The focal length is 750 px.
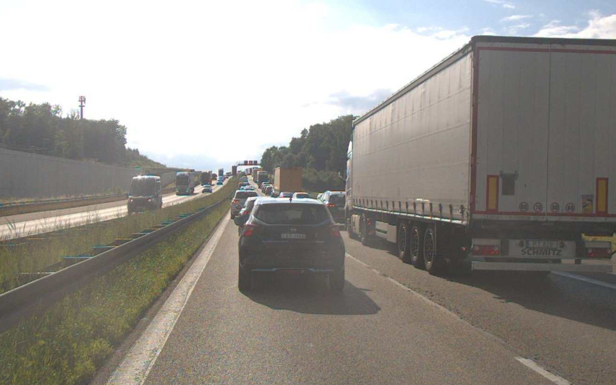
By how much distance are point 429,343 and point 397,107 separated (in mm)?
11414

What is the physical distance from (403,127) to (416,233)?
2646mm

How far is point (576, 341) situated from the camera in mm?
8209

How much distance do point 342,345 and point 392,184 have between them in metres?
11.6

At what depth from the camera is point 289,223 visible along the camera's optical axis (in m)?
11.6

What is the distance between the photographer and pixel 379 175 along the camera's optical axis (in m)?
21.0

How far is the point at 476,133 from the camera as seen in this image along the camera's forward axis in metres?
12.0

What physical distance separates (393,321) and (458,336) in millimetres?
1081

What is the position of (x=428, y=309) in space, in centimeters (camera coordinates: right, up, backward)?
(164, -152, -1034)

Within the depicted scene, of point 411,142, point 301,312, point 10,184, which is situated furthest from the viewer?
point 10,184

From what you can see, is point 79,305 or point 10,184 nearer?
point 79,305

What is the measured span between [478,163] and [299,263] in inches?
126

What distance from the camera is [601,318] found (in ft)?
32.0

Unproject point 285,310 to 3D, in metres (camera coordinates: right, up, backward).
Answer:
(-0.31, -1.51, -10.04)

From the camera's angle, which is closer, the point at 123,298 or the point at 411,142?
the point at 123,298

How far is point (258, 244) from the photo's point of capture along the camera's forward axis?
1170cm

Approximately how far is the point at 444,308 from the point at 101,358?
5.17 meters

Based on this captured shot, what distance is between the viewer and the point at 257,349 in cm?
746

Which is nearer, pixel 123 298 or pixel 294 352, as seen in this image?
pixel 294 352

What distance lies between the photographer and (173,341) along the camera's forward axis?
781 cm

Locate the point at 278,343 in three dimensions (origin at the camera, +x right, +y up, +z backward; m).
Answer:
(-0.31, -1.49, -7.71)

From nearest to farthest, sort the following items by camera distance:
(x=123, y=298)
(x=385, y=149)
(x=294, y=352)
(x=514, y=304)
(x=294, y=352)
(x=123, y=298)
(x=514, y=304)
(x=385, y=149)

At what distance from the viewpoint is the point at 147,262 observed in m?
13.0
